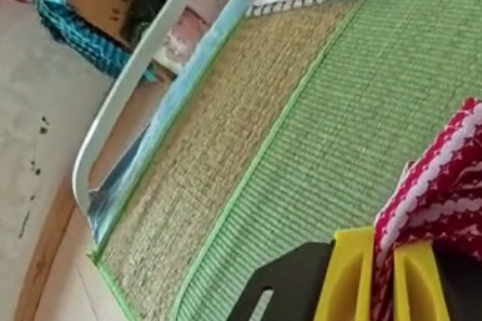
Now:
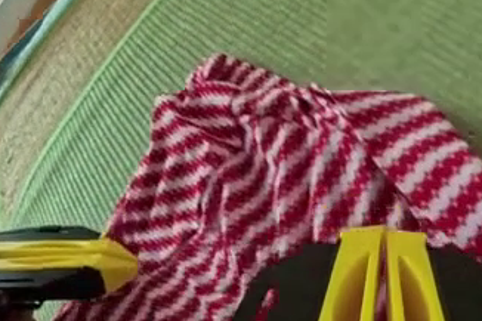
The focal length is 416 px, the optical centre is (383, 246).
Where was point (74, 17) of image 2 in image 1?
[180, 139]
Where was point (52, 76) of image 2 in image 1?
[174, 197]
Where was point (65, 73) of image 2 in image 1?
[191, 193]
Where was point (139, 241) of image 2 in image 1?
out of view
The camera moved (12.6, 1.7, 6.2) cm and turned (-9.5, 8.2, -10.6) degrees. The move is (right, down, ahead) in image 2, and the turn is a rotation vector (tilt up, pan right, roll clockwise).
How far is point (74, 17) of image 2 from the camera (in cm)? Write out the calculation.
In image 1: (180, 139)
Lens distortion: too large to triangulate
Depth by eye: about 57.2 cm
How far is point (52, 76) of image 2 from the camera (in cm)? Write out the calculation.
In image 1: (174, 197)
Lens distortion: too large to triangulate
Depth by eye: about 54.1 cm
